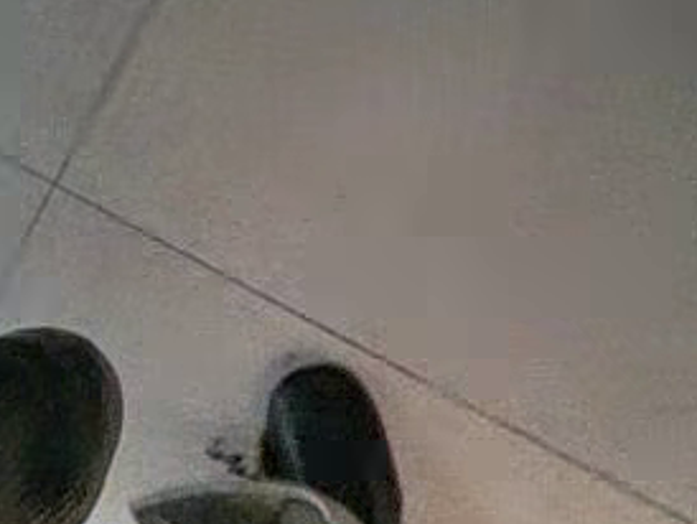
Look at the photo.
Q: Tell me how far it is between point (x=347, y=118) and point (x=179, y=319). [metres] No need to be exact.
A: 0.16 metres
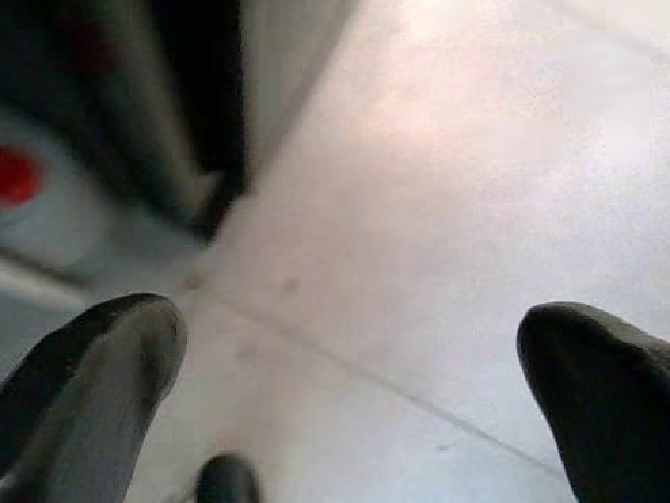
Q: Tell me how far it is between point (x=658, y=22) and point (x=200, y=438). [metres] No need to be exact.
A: 0.88 metres
